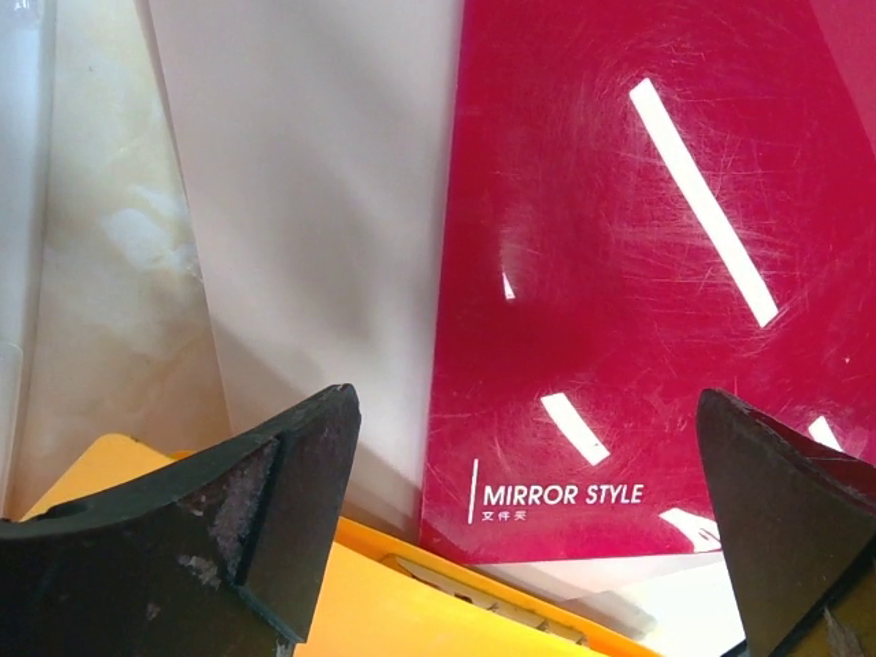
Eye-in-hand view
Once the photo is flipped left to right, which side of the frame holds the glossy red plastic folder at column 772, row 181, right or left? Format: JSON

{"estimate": "left"}

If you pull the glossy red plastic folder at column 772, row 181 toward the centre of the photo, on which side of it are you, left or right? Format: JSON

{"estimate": "left"}

